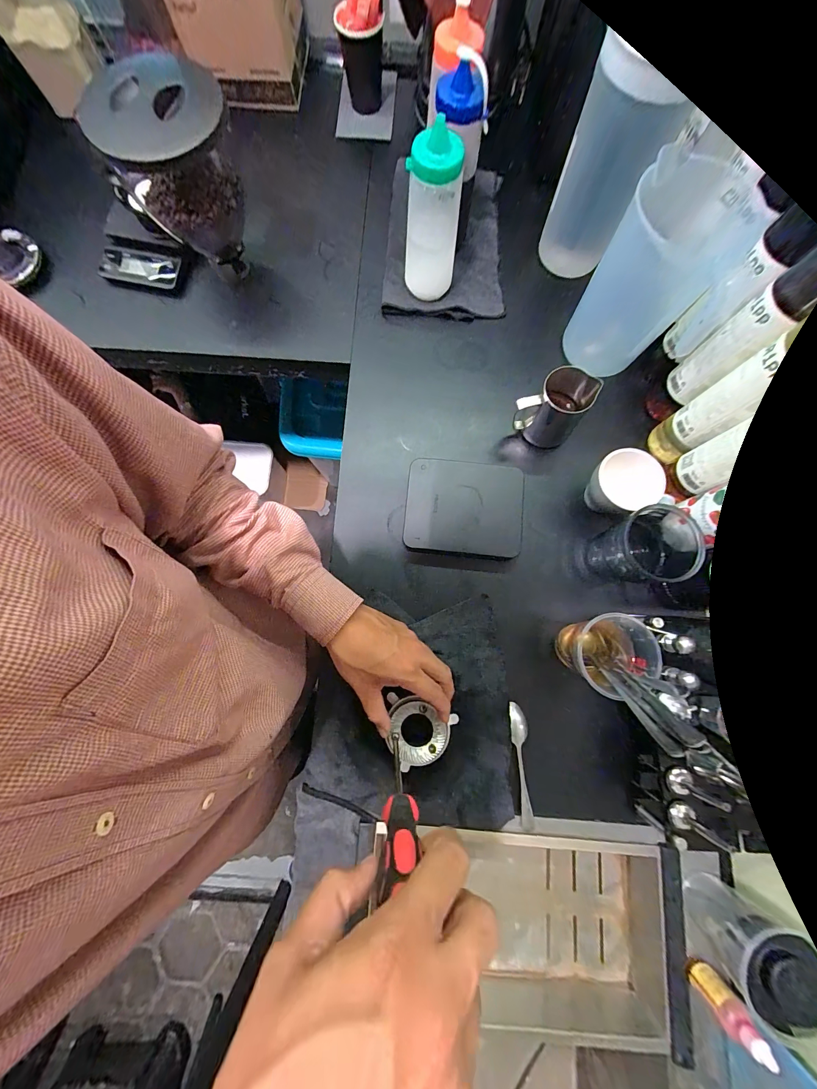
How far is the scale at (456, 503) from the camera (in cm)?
48.3
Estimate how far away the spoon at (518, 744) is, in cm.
43.3
